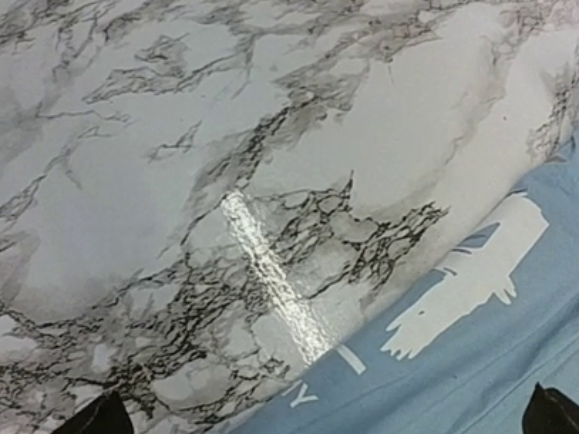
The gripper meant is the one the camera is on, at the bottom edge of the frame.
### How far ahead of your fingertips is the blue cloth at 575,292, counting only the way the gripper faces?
13.3 centimeters.

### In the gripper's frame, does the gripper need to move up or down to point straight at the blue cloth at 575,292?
Down.

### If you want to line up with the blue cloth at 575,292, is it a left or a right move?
Right.

